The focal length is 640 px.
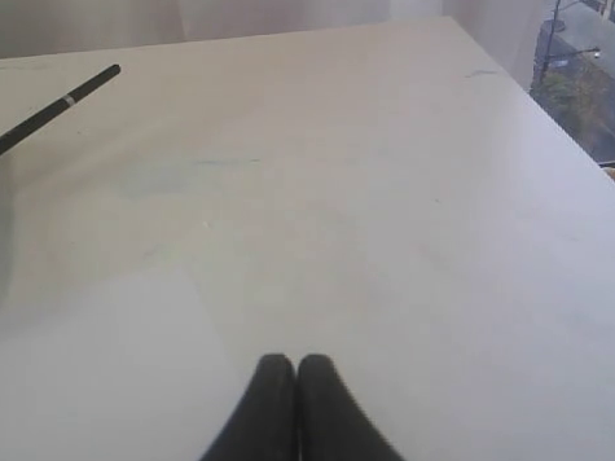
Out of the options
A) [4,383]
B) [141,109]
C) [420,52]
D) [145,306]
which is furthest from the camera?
[420,52]

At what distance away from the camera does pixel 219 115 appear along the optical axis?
548 millimetres

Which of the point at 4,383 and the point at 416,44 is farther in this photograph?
the point at 416,44

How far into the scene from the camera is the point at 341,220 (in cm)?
41.5

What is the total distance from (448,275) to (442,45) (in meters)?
0.363

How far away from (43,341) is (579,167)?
366 millimetres

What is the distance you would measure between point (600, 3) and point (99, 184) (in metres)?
2.691

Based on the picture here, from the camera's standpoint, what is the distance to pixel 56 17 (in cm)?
73.6

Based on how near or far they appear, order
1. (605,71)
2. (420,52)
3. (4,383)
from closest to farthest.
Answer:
(4,383) → (420,52) → (605,71)

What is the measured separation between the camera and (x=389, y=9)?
77.9 centimetres

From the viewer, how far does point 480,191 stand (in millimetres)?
437

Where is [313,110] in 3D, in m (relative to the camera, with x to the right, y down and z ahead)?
(0.005, -0.103, 0.547)

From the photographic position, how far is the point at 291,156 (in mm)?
485

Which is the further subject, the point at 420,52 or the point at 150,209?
the point at 420,52

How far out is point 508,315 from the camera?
1.117ft

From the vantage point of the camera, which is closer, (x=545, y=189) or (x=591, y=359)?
(x=591, y=359)

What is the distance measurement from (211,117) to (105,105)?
0.343ft

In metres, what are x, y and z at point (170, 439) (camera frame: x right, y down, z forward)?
(-0.061, 0.093, 0.283)

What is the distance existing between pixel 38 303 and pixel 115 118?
23.8cm

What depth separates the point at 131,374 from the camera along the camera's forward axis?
0.315 m

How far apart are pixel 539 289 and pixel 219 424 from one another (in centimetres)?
18.8

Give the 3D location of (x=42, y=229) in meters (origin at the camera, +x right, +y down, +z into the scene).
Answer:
(-0.176, 0.000, 0.418)

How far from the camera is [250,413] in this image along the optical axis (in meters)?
0.094
